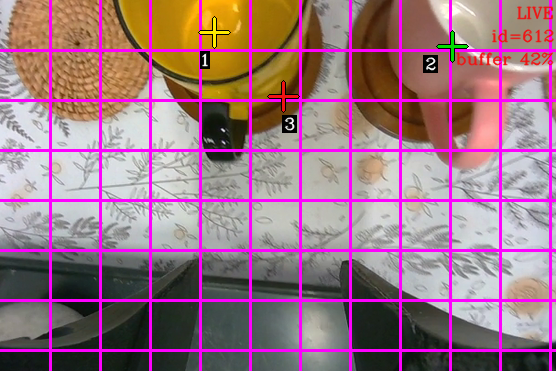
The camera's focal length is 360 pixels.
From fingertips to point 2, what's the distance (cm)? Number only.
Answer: 11.2
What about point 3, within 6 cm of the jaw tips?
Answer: no
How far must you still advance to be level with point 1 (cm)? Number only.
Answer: 16.8
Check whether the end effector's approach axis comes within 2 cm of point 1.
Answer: no
